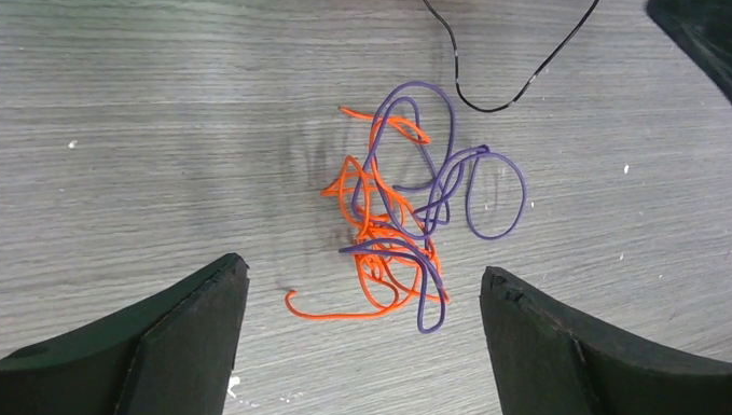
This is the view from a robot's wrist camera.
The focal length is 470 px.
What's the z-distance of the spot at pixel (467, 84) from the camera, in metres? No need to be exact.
About 0.25 m

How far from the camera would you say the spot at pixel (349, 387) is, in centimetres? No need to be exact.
About 26 cm

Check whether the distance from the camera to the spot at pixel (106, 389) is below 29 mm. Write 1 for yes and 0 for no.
0

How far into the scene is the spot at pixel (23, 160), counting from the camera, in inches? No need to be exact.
About 7 in

